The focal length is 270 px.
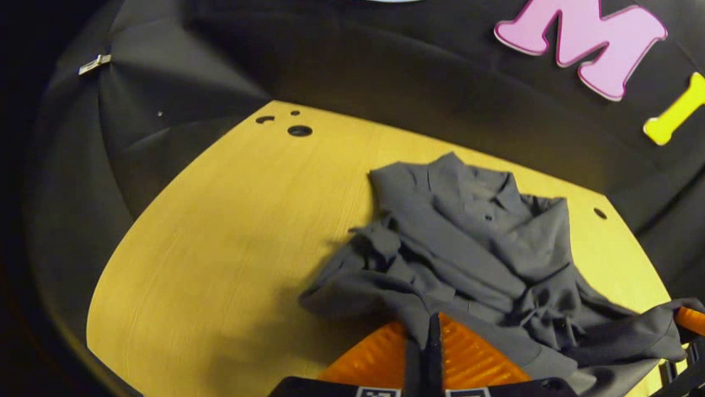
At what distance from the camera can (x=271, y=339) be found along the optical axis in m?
0.243

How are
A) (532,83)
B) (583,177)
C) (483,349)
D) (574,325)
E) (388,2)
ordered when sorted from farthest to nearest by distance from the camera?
(583,177), (532,83), (388,2), (574,325), (483,349)

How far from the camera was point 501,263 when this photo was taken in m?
0.300

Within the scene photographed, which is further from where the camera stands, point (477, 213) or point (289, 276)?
point (477, 213)

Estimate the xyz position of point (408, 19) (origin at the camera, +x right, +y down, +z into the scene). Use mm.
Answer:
(75, -377, 392)

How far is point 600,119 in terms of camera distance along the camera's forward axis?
1.320ft

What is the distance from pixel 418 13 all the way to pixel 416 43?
0.241 feet

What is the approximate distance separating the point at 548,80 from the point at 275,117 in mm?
621

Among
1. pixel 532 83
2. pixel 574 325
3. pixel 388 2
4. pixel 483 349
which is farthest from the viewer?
pixel 532 83

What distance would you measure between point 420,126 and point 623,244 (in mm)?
660

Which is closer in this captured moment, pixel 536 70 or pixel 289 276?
pixel 289 276

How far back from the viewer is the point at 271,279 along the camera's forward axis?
0.302 m

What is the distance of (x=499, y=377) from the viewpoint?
65 mm

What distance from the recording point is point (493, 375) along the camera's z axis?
67mm

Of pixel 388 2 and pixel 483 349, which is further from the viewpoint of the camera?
pixel 388 2

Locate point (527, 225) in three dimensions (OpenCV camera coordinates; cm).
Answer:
(29.5, 5.4, 38.7)

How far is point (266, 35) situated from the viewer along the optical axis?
1.550ft

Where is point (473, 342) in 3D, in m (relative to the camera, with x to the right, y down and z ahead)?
(0.049, 0.073, 0.094)

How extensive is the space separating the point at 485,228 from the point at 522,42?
405mm

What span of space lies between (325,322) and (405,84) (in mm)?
518

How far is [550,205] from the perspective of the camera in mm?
416

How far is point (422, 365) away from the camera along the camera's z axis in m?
0.086

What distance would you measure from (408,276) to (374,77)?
0.461 metres
